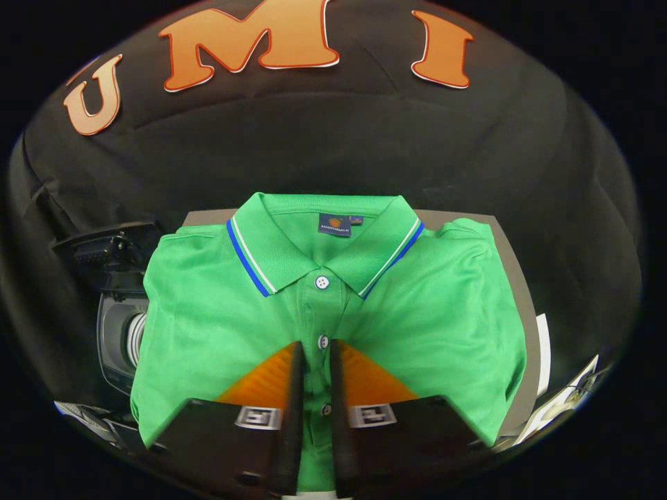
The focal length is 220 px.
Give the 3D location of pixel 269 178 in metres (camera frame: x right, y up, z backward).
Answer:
(-0.181, 0.241, -0.601)

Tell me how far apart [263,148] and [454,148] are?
54.4 centimetres

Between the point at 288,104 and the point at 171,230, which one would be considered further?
the point at 171,230

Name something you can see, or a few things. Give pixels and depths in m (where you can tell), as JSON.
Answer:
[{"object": "grey tabletop", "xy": [515, 277]}, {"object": "folded green polo shirt", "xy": [421, 312], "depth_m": 0.163}, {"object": "small grey washing machine", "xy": [118, 341]}]

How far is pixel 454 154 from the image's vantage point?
0.545m

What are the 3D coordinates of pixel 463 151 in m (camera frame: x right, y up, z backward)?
(0.402, 0.343, -0.532)

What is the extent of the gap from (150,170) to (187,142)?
189mm

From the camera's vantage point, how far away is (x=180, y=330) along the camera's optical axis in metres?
0.138

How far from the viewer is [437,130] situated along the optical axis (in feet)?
1.567

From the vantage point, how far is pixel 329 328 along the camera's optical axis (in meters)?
0.154

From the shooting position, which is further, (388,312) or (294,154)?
(294,154)

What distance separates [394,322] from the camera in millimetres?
159

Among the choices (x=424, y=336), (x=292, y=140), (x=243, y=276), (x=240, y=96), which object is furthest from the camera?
(x=292, y=140)

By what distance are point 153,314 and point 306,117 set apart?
1.762 ft

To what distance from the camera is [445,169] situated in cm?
60.3

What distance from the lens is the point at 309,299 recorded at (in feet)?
0.540

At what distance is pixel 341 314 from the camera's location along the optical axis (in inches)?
6.39

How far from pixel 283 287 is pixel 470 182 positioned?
76.9 cm
